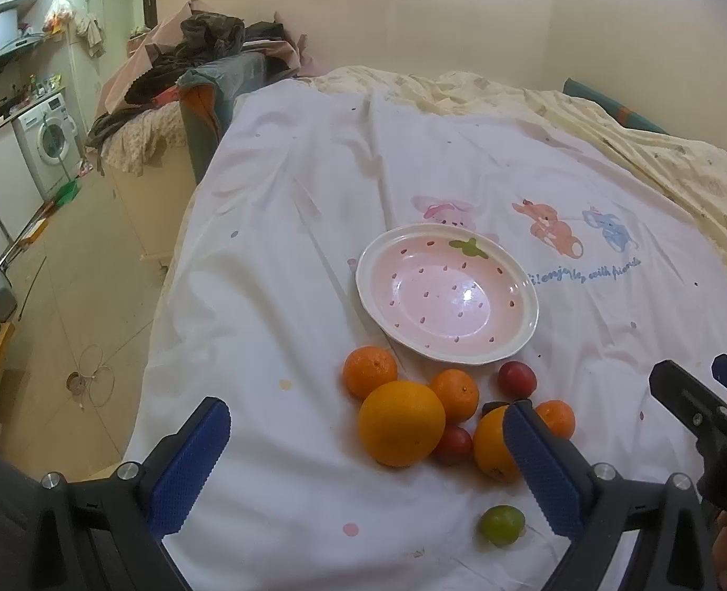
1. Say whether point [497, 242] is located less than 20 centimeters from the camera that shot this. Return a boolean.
false
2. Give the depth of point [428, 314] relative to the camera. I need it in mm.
332 millimeters
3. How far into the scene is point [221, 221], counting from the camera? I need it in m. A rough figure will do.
0.37 meters
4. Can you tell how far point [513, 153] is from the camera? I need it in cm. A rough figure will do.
62 centimeters
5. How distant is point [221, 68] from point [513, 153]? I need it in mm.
612 millimeters
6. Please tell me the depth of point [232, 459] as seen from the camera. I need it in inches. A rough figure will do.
8 inches
